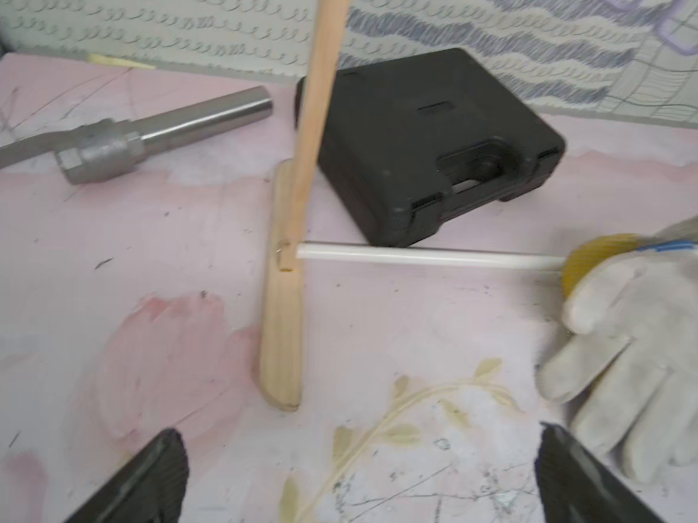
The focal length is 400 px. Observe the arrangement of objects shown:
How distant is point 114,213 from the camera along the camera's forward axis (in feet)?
1.142

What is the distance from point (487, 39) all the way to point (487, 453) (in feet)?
1.466

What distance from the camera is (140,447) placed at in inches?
10.36

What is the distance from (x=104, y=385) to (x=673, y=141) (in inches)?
28.34

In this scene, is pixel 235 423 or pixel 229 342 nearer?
pixel 235 423

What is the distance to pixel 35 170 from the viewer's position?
0.359 m

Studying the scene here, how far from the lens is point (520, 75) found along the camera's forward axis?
52.7 cm

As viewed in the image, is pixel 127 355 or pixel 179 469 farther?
pixel 127 355

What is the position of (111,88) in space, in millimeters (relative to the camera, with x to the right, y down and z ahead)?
(-260, -178, 429)

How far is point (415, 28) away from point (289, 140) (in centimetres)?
21.3

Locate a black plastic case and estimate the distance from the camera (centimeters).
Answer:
(428, 144), 35.8 centimeters

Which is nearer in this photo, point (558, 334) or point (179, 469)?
point (179, 469)

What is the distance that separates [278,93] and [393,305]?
286 millimetres

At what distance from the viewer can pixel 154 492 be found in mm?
87

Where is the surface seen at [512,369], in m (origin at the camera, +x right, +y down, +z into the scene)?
(0.132, 0.081, 0.325)

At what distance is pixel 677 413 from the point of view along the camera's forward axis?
280mm

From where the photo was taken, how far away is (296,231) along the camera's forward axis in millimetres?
290

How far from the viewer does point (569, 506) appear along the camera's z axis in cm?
8.5
